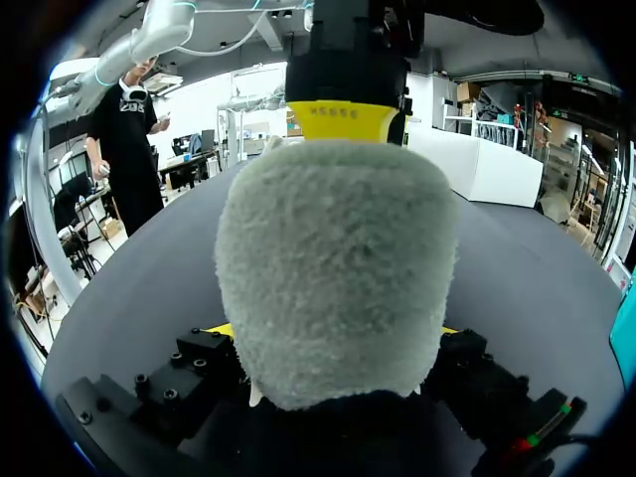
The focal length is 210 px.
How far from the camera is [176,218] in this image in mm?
301

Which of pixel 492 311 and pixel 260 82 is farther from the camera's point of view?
pixel 260 82

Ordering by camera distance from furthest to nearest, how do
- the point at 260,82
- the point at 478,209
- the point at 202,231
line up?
the point at 260,82, the point at 478,209, the point at 202,231

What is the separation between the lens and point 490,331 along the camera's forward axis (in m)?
0.119

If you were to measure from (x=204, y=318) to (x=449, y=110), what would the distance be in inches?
207.63

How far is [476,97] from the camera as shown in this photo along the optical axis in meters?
2.623

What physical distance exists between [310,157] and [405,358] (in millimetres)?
58

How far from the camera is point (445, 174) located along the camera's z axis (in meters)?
0.456

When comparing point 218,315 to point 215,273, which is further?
point 215,273

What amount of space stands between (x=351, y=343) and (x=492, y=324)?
153 millimetres

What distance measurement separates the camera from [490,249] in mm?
218

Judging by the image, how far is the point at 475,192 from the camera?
0.367 m

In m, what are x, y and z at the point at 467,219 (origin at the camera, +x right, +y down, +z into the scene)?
(0.227, -0.043, 0.298)

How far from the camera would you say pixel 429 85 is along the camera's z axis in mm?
3308

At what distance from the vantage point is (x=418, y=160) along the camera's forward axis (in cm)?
4.6

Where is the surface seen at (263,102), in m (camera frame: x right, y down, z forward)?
(-0.561, -1.154, 1.347)

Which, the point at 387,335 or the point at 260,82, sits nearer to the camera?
the point at 387,335

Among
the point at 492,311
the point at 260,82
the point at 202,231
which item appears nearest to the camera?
the point at 492,311

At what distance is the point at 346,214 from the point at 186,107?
5.398 meters

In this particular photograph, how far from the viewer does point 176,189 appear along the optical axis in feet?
11.082

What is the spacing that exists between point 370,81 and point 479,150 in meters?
0.424

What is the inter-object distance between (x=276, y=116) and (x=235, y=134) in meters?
2.485

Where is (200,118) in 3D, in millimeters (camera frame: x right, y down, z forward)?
(-2903, -2759, 3270)
